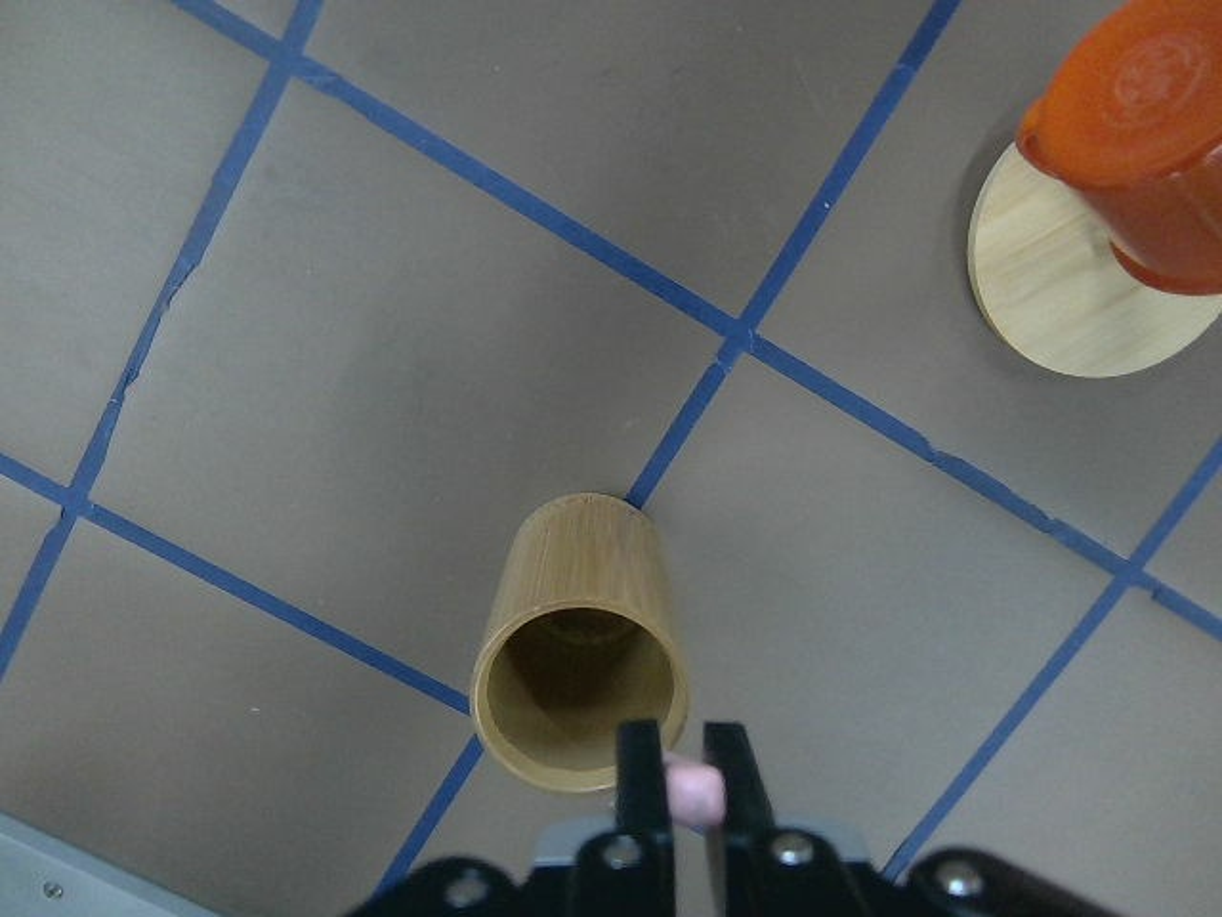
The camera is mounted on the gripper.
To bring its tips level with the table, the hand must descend 11.0 inches.
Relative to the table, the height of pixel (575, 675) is 1.8 inches.
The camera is 16.5 inches above the table.
